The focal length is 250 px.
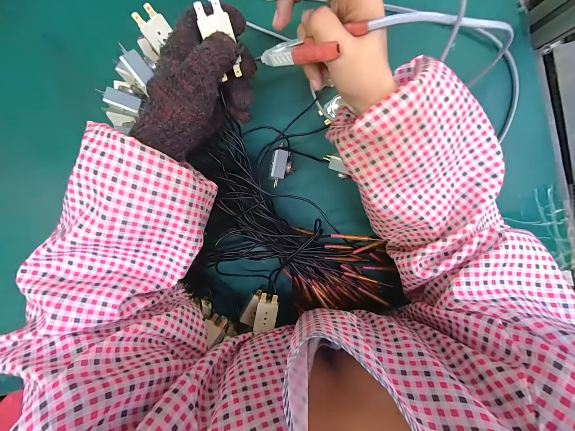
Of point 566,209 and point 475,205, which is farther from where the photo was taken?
point 566,209

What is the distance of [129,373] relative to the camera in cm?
19.5

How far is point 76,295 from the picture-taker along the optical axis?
8.60 inches

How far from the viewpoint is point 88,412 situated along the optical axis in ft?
0.531

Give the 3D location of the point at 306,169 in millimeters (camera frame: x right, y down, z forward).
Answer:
(26, -63, 347)

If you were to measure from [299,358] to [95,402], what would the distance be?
0.146m

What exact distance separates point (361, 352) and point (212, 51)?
0.873 feet

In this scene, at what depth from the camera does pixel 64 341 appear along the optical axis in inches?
8.38

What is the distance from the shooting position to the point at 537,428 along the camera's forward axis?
149mm

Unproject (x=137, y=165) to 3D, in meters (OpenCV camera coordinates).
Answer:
(-0.128, -0.043, 0.217)

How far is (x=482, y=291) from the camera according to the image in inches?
9.04

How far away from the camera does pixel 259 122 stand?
1.124 ft

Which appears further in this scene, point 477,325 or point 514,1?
point 514,1

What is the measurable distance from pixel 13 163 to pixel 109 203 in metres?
0.858

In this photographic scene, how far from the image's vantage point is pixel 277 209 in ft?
1.149

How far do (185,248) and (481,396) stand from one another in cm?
27.2

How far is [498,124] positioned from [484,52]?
89mm

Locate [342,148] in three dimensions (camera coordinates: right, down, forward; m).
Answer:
(0.051, -0.062, 0.233)

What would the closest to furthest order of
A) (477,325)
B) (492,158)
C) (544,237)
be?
(477,325) → (492,158) → (544,237)

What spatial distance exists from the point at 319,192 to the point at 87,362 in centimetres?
29.2

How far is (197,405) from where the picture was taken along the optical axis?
194 millimetres

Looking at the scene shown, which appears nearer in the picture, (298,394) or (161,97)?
(298,394)

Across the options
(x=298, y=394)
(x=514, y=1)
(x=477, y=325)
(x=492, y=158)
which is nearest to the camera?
(x=298, y=394)
